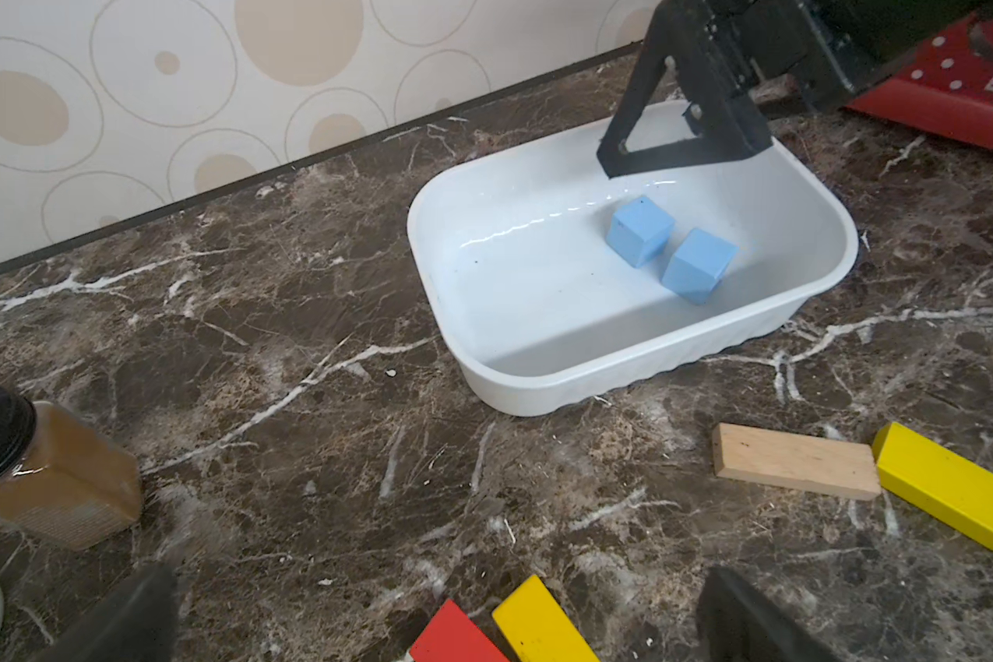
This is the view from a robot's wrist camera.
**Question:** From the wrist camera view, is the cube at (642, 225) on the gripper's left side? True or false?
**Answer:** False.

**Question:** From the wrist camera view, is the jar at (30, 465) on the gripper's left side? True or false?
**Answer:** True.

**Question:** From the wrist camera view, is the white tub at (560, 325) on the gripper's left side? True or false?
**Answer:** False.

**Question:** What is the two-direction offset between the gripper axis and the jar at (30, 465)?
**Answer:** 19.0 centimeters to the left, 8.8 centimeters down.

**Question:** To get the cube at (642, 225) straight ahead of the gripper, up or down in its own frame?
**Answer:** Down.

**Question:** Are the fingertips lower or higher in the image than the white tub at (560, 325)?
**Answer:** Lower.

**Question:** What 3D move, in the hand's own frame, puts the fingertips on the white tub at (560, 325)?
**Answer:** 8.2 centimeters to the right, 8.7 centimeters down, 24.2 centimeters forward.

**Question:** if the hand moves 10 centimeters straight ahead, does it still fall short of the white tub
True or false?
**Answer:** True.

